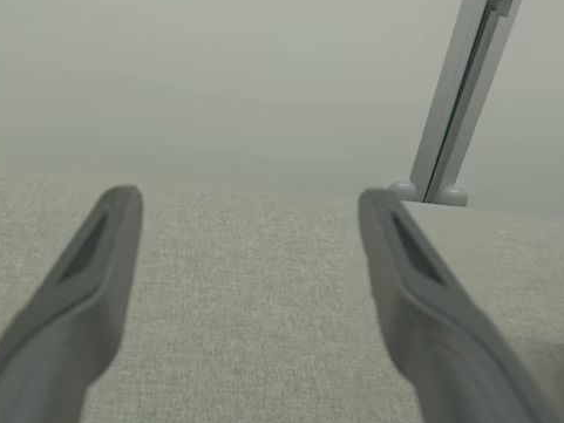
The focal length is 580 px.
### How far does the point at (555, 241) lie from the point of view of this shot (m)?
0.433

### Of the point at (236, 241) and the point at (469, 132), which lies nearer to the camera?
point at (236, 241)

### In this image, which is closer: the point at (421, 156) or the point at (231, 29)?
point at (231, 29)

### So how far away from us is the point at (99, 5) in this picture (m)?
0.634

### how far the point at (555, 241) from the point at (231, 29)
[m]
0.416

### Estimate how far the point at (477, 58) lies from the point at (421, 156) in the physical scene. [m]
0.142

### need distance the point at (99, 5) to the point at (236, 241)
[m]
0.408

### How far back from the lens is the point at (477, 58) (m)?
0.702

